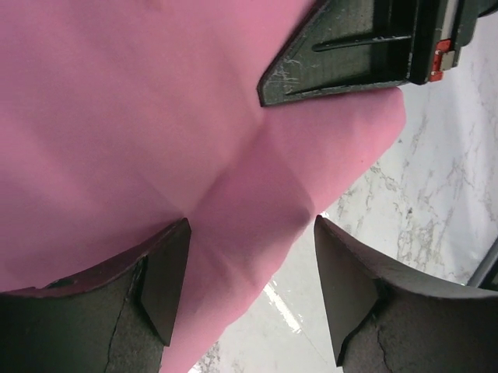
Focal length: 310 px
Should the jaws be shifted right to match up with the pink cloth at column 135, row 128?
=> no
